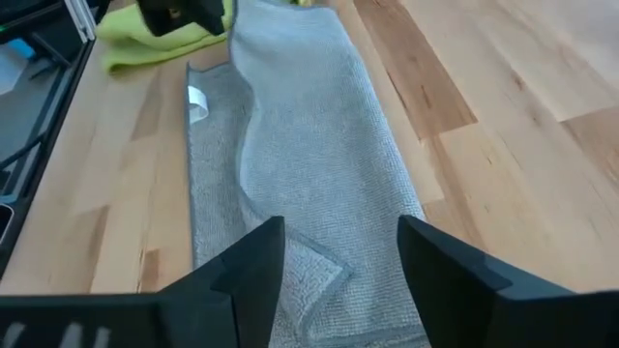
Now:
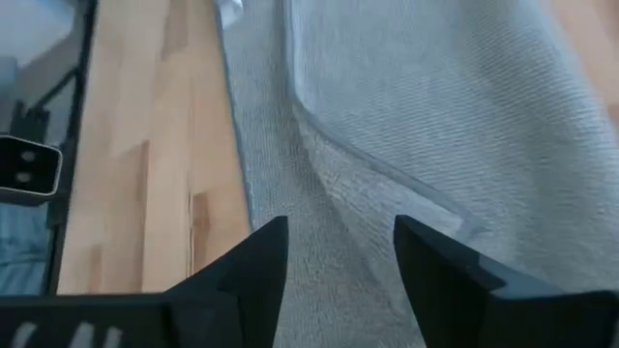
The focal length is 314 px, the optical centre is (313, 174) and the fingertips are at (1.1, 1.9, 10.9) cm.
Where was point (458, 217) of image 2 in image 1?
[339, 266]
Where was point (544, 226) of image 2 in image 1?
[389, 273]
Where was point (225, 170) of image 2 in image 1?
[177, 233]
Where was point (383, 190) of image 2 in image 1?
[294, 250]
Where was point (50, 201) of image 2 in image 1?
out of view
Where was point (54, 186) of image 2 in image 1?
[0, 240]
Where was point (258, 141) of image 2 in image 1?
[208, 212]
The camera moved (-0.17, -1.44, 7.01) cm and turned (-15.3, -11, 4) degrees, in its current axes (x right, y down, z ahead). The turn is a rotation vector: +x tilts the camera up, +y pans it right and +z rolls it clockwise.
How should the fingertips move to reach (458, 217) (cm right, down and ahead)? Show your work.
Match in image 1: (339, 266)
Lens distortion: small
Corrected for the turn = (339, 266) rotated by (15.3, 11, -4) degrees = (403, 177)
Shift in x = 403 - 458 = -55 px
Pixels from centre = 403 - 313 = 90 px
Depth = (focal length * move right - pixels from centre * move ahead) / shift = (314 * (-0.17) - 90 * 7.01) / (-55) = (-53.38 - 630.9) / (-55) = -684.28 / (-55) = 12.4 cm
Right of the camera = (x - centre x) * depth / focal length = (458 - 313) * 12.4 / 314 = 5.7 cm
Down from the camera = (y - centre y) * depth / focal length = (217 - 174) * 12.4 / 314 = 1.7 cm
From the fingertips = (right, down, depth) - fingertips = (5.7, 1.7, 12.4) - (1.1, 1.9, 10.9) = (4.6, -0.2, 1.5) cm
Between the fingers? maybe
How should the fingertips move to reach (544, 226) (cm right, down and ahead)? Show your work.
Match in image 1: (389, 273)
Lens distortion: small
Corrected for the turn = (389, 273) rotated by (15.3, 11, -4) degrees = (456, 182)
Shift in x = 456 - 544 = -88 px
Pixels from centre = 456 - 313 = 143 px
Depth = (focal length * move right - pixels from centre * move ahead) / shift = (314 * (-0.17) - 143 * 7.01) / (-88) = (-53.38 - 1002.43) / (-88) = -1055.81 / (-88) = 12.0 cm
Right of the camera = (x - centre x) * depth / focal length = (544 - 313) * 12.0 / 314 = 8.8 cm
Down from the camera = (y - centre y) * depth / focal length = (226 - 174) * 12.0 / 314 = 2.0 cm
From the fingertips = (right, down, depth) - fingertips = (8.8, 2.0, 12.0) - (1.1, 1.9, 10.9) = (7.7, 0.1, 1.1) cm
Between the fingers? no
